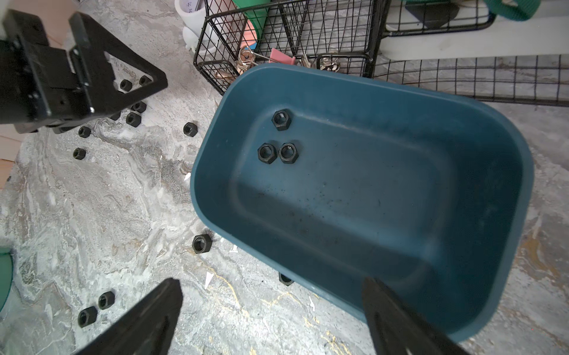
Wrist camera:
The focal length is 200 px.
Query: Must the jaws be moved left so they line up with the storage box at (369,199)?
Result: No
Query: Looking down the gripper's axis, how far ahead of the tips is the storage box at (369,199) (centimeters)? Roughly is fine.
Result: It's 11cm.
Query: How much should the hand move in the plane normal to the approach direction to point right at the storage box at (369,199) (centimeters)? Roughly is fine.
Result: It's 10cm right and 3cm down.
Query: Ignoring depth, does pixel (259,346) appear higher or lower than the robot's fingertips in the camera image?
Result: Pixel (259,346) is lower in the camera image.
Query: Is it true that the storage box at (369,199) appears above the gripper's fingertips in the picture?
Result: Yes.
